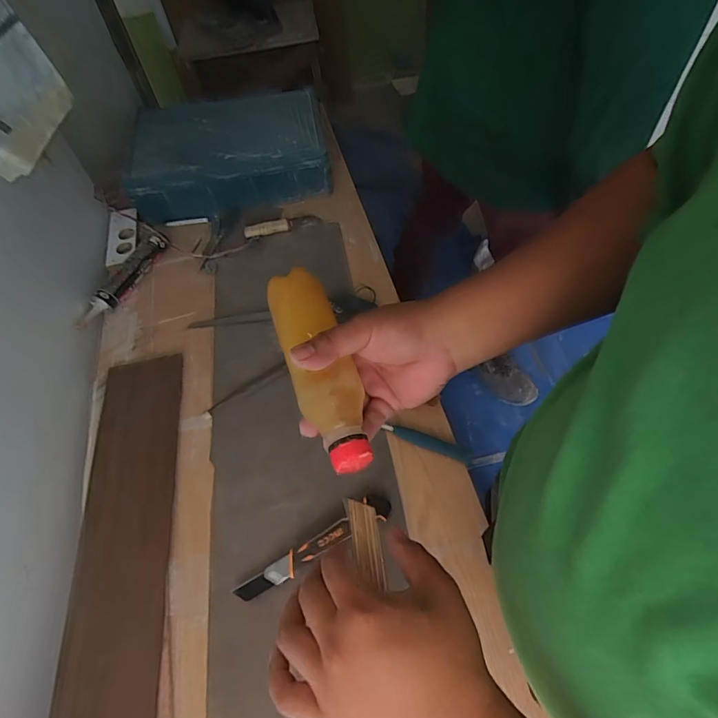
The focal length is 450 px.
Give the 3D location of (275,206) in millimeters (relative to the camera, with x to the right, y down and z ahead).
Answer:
(-204, -374, 1112)

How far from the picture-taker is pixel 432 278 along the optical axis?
1385 millimetres

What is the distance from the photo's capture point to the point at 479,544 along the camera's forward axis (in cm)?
65.6

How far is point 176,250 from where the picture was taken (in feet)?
3.348

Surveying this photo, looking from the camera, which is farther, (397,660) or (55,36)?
(55,36)

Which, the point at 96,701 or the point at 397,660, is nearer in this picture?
the point at 397,660

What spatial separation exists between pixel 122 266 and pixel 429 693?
0.994 metres

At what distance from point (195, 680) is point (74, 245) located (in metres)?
0.869

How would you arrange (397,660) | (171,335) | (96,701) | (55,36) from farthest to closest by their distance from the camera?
(55,36)
(171,335)
(96,701)
(397,660)

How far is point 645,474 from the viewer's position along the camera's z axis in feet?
0.678

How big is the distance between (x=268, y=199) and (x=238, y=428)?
23.07 inches

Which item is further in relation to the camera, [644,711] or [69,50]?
[69,50]

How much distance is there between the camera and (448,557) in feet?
2.107

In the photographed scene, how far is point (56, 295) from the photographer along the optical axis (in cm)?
98.4

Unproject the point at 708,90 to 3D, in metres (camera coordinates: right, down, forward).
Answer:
(0.187, -0.143, 0.242)

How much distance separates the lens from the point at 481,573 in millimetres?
631

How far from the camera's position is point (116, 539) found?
0.704m

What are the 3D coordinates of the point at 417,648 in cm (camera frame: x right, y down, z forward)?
(3.2, 15.6, 24.5)

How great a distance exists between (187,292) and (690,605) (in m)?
0.959

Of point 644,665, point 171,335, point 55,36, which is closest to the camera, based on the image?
point 644,665

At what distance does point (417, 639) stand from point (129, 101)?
4.841ft

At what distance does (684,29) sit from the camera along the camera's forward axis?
0.534 meters

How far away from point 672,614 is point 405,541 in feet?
0.534
